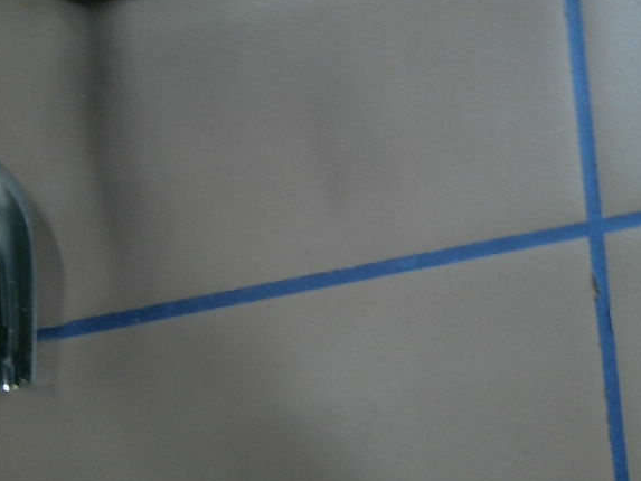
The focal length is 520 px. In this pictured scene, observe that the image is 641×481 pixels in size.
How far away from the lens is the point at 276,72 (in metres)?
0.300

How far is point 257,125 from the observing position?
0.302m

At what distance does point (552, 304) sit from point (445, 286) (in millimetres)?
70

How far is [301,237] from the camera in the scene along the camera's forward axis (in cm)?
31.1

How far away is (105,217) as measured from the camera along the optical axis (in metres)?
0.299

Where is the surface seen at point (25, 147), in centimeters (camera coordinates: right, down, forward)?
(-16.7, -5.3, 29.1)

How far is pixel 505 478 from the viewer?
1.109ft

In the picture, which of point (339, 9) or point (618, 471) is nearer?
point (339, 9)

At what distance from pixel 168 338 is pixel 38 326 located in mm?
75

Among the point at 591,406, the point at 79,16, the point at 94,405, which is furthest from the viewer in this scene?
the point at 591,406

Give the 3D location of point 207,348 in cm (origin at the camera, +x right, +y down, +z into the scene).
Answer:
(-6.9, 6.5, 31.3)

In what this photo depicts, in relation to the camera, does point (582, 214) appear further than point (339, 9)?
Yes

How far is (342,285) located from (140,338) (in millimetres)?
125

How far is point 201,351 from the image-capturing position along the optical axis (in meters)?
0.313

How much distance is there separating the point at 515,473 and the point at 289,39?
308mm

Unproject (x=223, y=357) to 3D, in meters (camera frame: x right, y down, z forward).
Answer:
(-0.059, 0.071, 0.314)

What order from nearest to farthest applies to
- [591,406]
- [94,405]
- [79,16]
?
[79,16] < [94,405] < [591,406]

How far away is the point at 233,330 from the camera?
313 mm

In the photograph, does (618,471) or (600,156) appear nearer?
(600,156)

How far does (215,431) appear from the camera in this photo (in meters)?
0.319

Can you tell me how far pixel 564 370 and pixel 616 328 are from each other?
4.4 centimetres

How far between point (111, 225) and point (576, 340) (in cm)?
29.7

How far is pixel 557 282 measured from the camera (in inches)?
12.89
